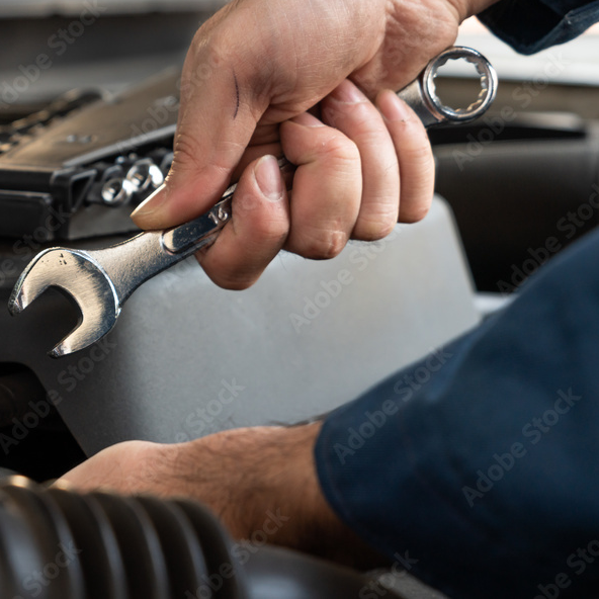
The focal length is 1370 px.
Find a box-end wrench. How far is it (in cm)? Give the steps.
Position in the image: (182, 241)
Endpoints: (12, 314), (490, 67)
Apparent size = √((490 − 12)² + (314 − 67)²) = 538 px
Real size ≈ 21.7 cm
Distance from the camera = focal length × real size / apparent size = 1370 × 21.7 / 538 = 55.3 cm
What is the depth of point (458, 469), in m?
0.411
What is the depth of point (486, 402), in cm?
41.1
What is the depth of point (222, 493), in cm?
47.7
